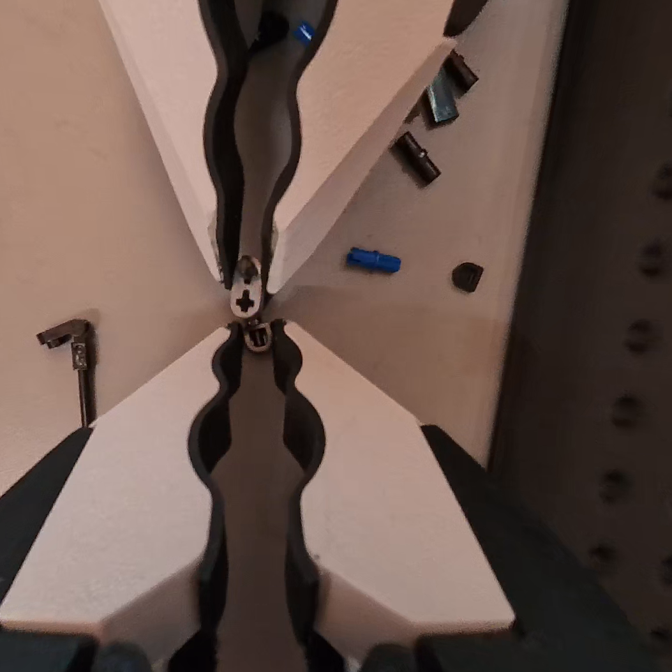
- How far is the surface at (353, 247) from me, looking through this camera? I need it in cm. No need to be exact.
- about 16 cm
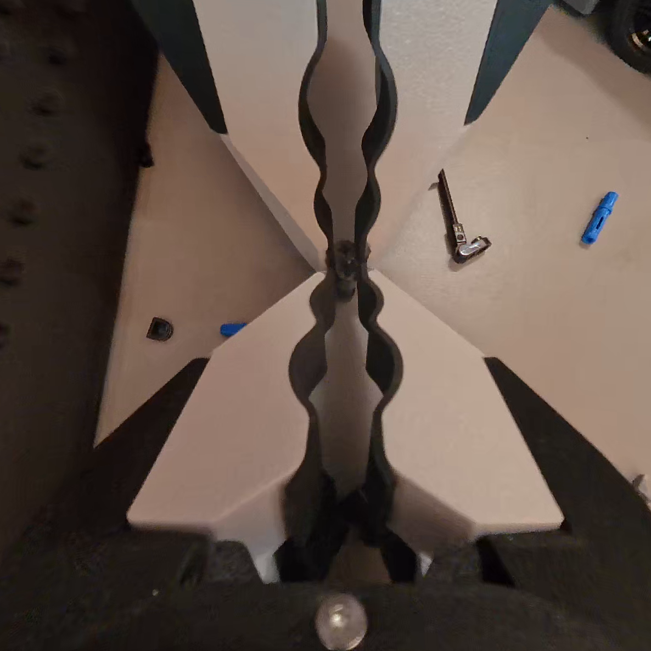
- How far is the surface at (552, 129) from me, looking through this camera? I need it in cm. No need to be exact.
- about 19 cm
